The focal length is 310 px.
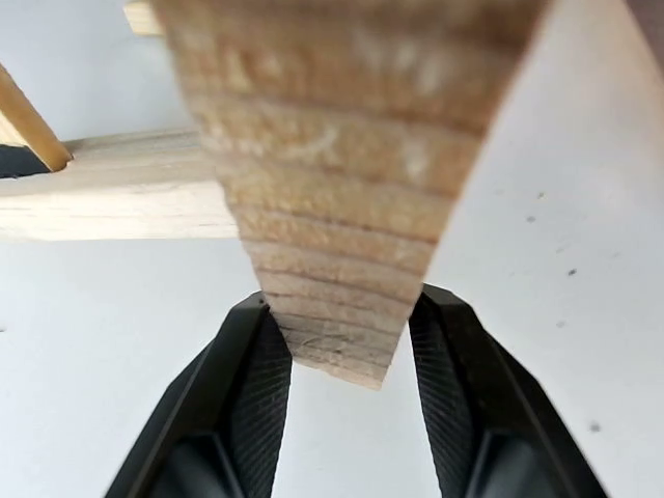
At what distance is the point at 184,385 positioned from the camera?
0.197ft

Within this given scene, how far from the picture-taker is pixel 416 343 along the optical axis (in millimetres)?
81

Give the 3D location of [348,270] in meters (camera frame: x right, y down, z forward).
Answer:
(0.001, 0.000, 0.060)

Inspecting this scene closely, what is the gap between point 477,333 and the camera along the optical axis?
0.065 m

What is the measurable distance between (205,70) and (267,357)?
0.053 metres

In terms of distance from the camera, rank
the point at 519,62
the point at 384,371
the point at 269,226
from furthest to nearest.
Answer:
the point at 384,371 → the point at 269,226 → the point at 519,62

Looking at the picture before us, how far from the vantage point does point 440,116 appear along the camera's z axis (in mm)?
37

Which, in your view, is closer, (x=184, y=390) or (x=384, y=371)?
(x=184, y=390)

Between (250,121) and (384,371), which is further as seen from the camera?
(384,371)

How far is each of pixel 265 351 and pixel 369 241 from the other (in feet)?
0.109

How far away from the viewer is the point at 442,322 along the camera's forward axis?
0.068 meters

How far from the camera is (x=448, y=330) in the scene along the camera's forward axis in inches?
2.58

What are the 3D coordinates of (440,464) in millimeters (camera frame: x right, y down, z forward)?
(21, 42, 68)

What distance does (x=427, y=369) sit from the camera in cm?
7.3

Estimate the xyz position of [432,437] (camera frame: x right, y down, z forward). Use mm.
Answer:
(20, 38, 71)

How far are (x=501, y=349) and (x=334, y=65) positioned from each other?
58 mm

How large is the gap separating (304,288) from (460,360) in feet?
0.110

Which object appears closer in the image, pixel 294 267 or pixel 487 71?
pixel 487 71

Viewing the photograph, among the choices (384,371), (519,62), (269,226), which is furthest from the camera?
(384,371)

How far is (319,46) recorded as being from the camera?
1.36 inches

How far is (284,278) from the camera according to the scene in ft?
0.211

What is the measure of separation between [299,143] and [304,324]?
1.75 inches
